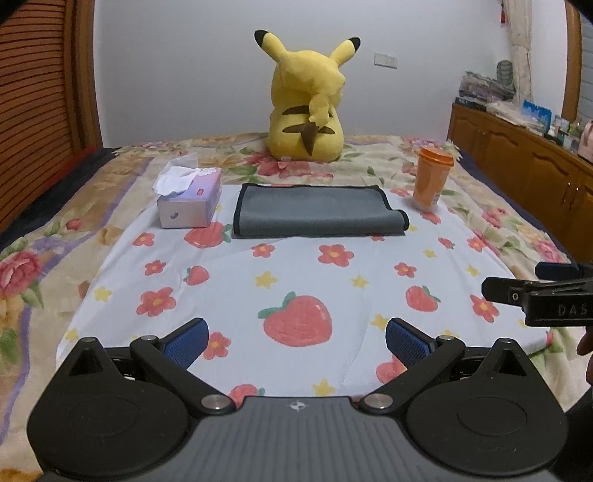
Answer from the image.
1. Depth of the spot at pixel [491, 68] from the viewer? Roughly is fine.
Estimated at 1.35m.
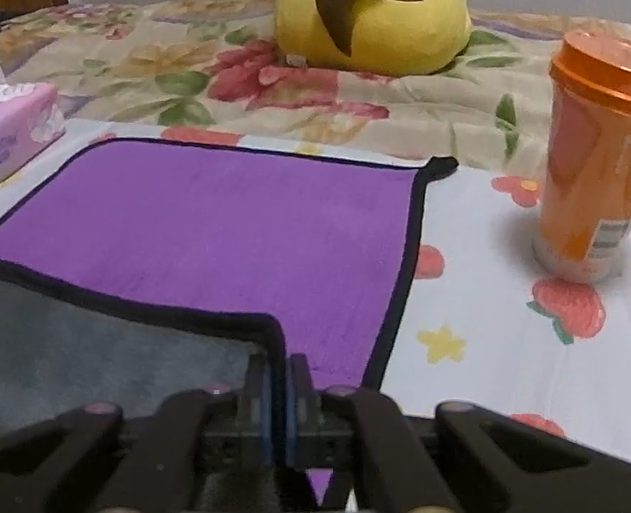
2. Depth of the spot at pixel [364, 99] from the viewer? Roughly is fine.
Estimated at 0.54m.
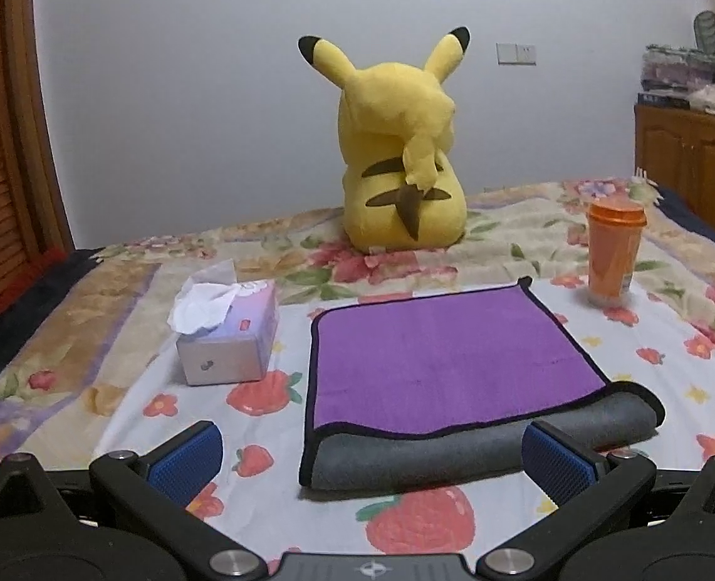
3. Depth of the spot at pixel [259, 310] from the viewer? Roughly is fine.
Estimated at 0.51m.
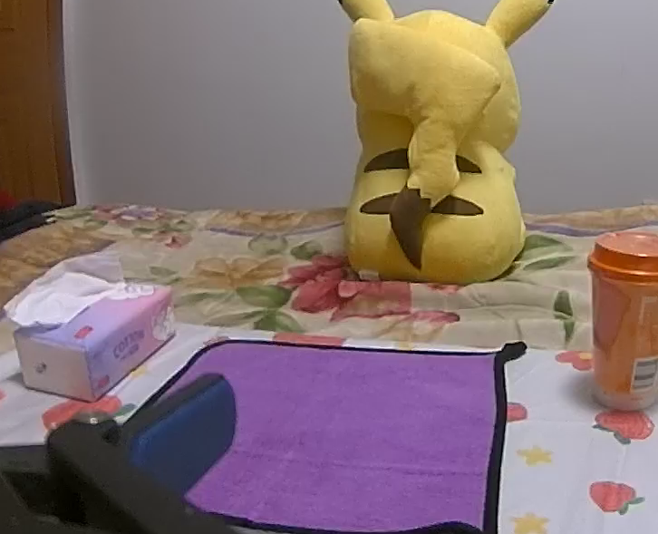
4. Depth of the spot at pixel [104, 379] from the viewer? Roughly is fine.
Estimated at 0.57m.
